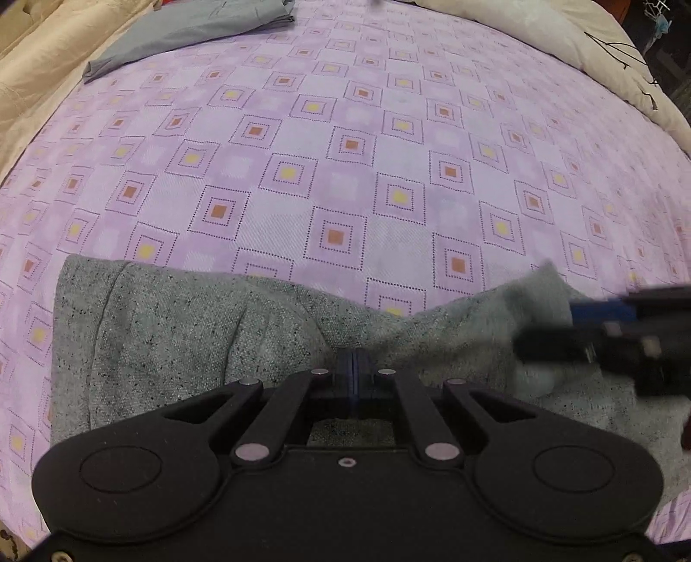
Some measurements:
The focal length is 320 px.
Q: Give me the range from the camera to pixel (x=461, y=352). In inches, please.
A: approx. 6 inches
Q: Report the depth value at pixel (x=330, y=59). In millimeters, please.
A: approx. 270 millimeters
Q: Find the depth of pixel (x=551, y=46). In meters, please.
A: approx. 0.41 meters
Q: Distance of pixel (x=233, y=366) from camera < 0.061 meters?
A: no
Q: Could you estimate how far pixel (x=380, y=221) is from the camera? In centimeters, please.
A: approx. 19 centimeters
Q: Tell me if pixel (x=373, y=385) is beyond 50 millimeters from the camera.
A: yes
